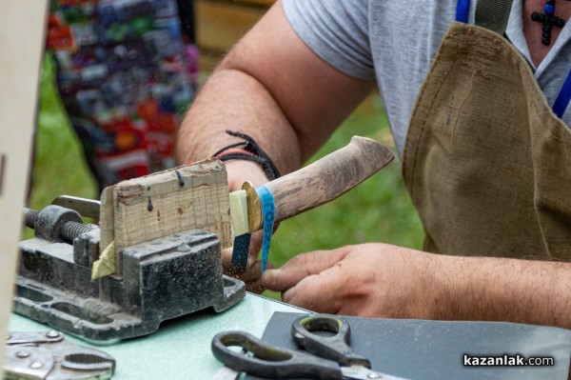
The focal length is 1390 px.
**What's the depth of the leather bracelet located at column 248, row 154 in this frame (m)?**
1.335 m

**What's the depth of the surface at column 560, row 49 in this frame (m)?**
1.294 m

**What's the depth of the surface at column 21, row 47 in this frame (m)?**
0.768 m

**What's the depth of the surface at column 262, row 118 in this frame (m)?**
1.477 m

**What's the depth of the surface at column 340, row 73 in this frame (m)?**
1.535 m

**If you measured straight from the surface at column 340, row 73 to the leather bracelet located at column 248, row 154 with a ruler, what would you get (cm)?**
24.1 cm

